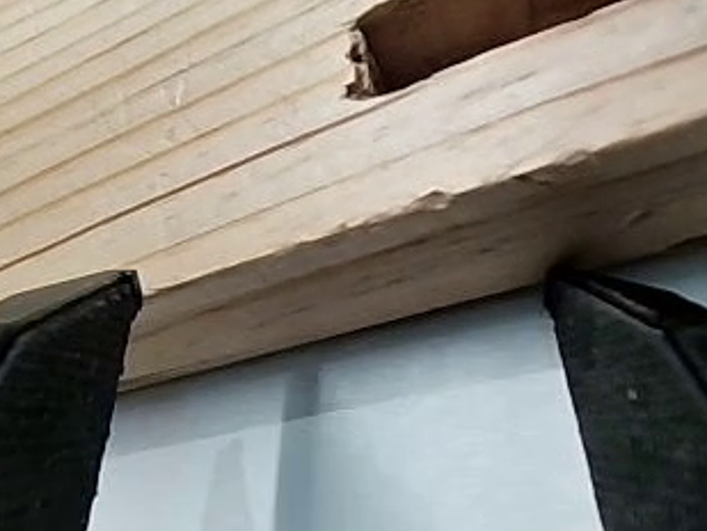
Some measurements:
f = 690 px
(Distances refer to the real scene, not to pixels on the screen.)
What is the distance between the point at (x=319, y=220) and the point at (x=8, y=179), measured point to point?
About 0.066 m.
Distance between the point at (x=165, y=266) and the point at (x=371, y=218) please
About 0.034 m.
From where this photo was taken, how far away is the point at (x=573, y=381)?
About 0.090 m.
the point at (x=497, y=479) further from lens than the point at (x=8, y=179)
No.
Which is further into the scene, the point at (x=415, y=335) or the point at (x=371, y=218)?
The point at (x=415, y=335).
what is distance of the point at (x=165, y=266) to the camera
About 0.101 m.
